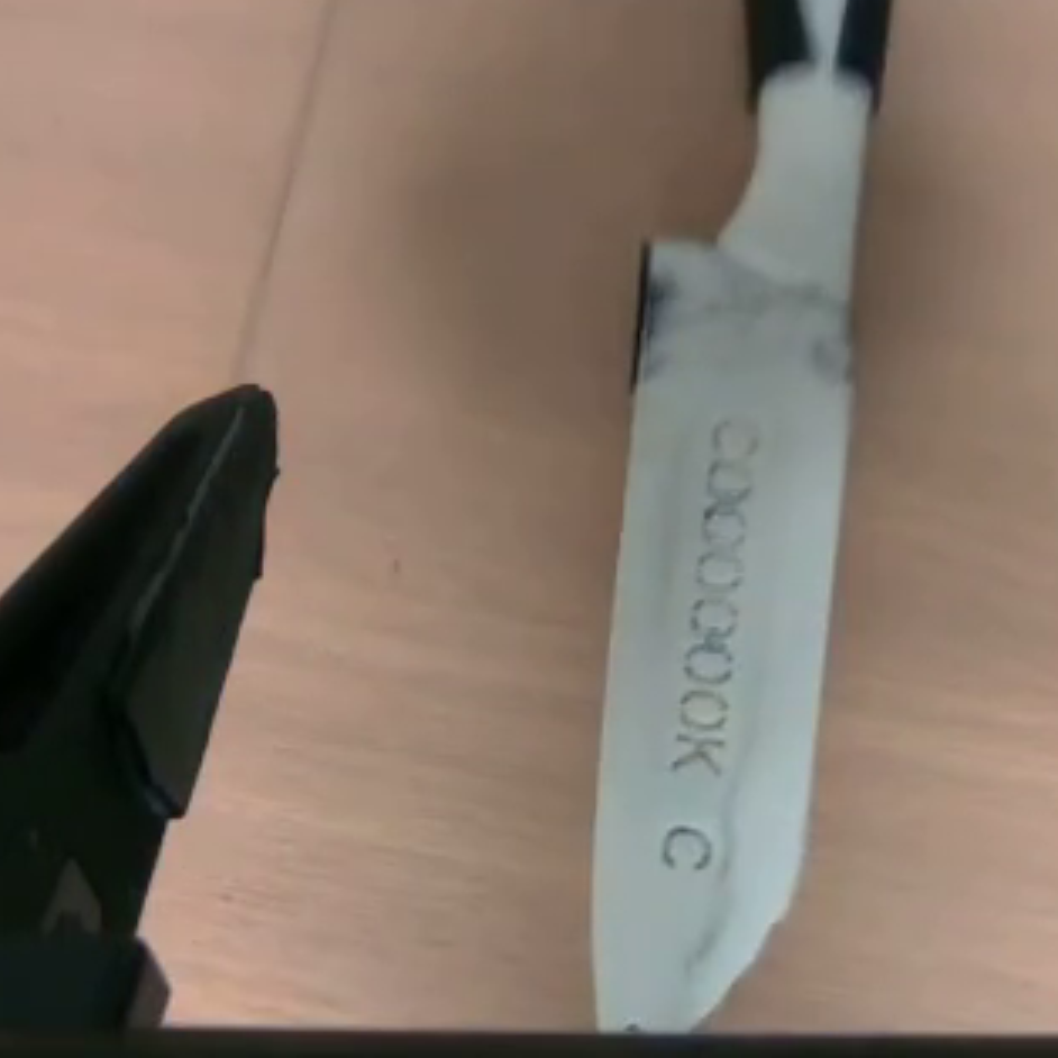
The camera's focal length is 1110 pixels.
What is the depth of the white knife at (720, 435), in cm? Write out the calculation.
True size ~ 4.1 cm
Edges: (636, 427), (844, 447)
Size in pixels = sqrt((844 - 636)**2 + (447 - 427)**2) = 209 px
Depth = focal length * true size / size in pixels = 1110 * 4.1 / 209 = 21.8 cm
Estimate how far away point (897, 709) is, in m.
0.221
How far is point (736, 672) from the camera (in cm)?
21.0
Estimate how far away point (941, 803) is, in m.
0.219
